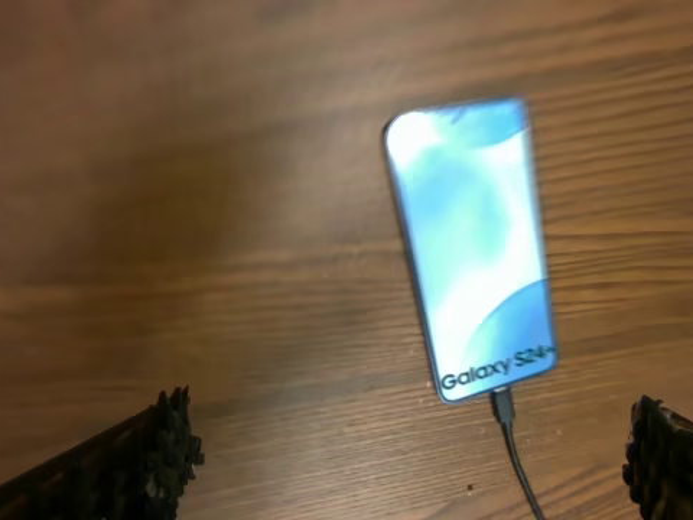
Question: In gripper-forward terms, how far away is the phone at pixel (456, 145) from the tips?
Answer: 17.0 cm.

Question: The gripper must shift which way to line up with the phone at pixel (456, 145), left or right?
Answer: Right.

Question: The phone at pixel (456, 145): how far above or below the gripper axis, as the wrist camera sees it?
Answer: Up 2.0 cm.

